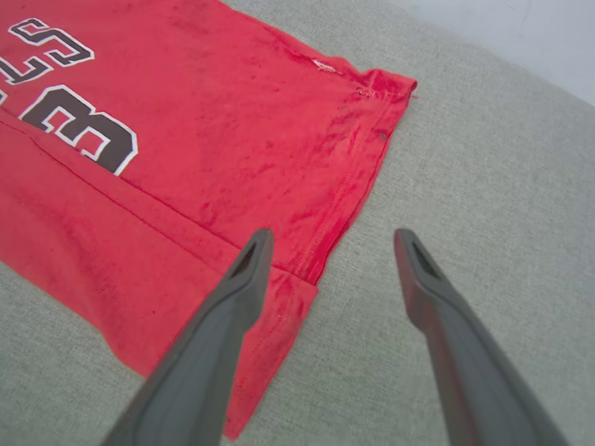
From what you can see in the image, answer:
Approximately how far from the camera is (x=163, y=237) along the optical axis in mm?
187

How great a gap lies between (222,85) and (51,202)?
13.3 cm

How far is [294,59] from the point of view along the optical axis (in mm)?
241

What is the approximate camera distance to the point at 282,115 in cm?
22.2

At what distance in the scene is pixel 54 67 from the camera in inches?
8.77

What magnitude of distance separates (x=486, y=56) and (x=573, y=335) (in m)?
0.269

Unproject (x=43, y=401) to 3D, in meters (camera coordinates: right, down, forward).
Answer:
(-0.138, 0.098, 0.172)

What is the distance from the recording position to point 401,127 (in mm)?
232

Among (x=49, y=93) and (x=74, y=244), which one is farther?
(x=49, y=93)

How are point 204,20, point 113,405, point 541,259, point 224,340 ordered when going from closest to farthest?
1. point 224,340
2. point 113,405
3. point 541,259
4. point 204,20

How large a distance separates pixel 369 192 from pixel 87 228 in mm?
176

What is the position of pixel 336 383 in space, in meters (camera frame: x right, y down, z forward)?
(0.023, 0.094, 0.176)

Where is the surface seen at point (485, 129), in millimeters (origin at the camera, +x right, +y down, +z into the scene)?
(161, -81, 243)

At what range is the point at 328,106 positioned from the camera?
0.745ft

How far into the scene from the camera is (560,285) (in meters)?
0.204

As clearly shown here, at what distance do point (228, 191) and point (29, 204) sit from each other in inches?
4.60

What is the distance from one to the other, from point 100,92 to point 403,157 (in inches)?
8.67

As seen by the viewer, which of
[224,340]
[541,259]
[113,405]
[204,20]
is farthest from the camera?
[204,20]

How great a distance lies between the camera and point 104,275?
0.590ft

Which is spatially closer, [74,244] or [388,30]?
[74,244]

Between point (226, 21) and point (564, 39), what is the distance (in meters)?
0.446

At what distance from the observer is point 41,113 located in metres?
0.211
